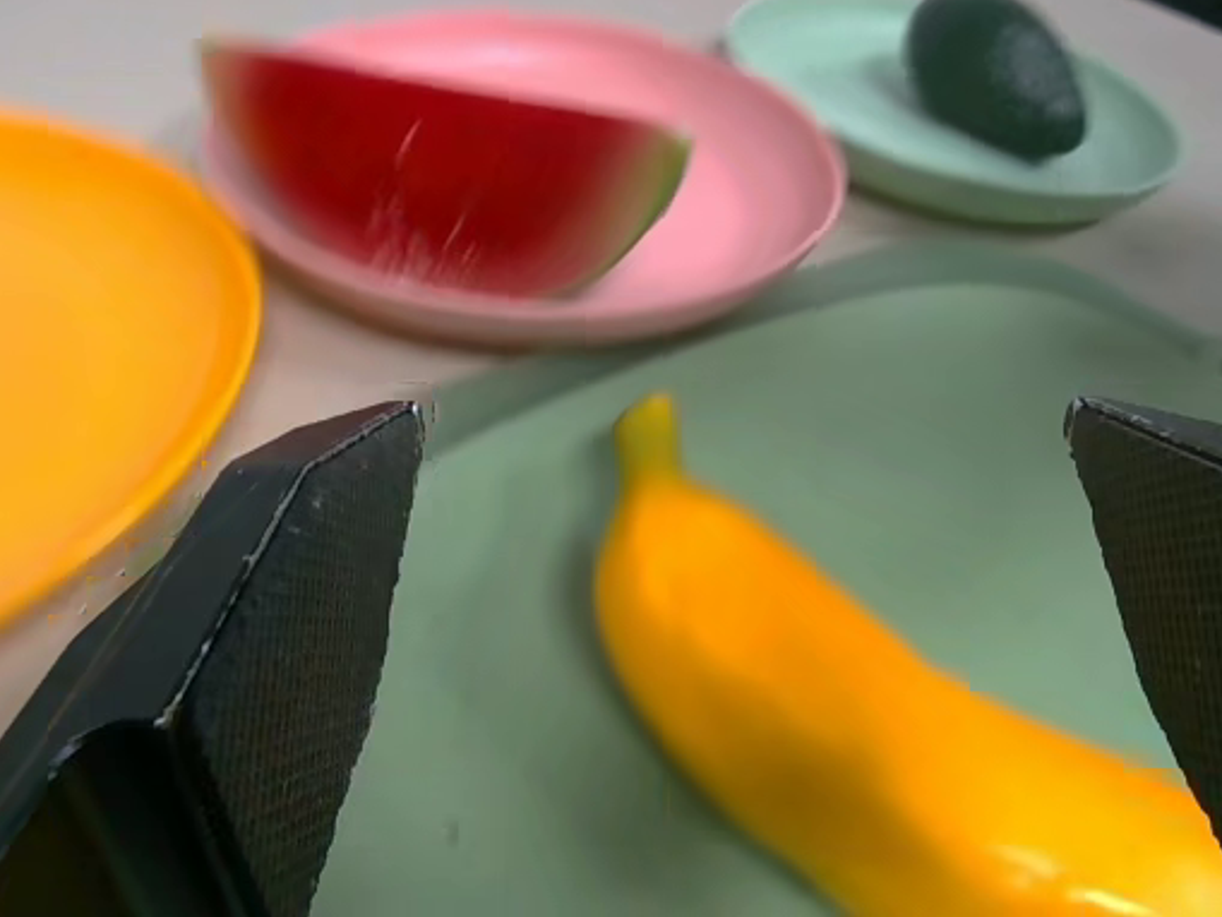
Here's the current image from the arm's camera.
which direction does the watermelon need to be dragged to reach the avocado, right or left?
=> right
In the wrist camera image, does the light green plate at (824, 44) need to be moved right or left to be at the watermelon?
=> left
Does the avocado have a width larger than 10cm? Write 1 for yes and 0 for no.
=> 0
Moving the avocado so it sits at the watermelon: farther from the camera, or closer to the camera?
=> closer
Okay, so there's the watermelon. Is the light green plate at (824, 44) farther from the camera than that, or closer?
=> farther
